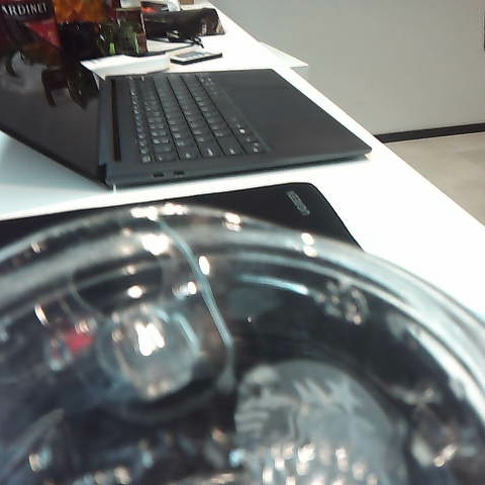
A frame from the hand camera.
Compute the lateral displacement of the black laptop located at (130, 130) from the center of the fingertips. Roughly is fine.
Left by 13 centimetres
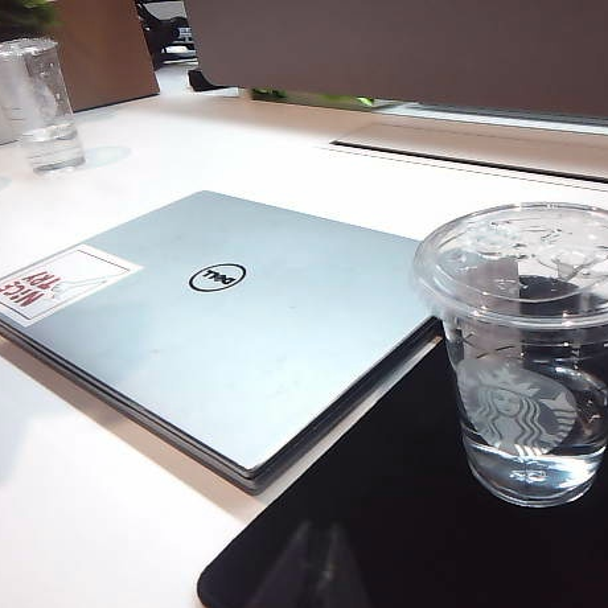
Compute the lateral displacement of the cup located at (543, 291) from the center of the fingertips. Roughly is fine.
Right by 6 centimetres
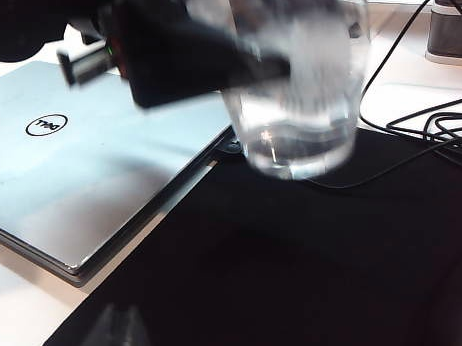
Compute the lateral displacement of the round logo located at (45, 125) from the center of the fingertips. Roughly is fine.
Left by 11 centimetres
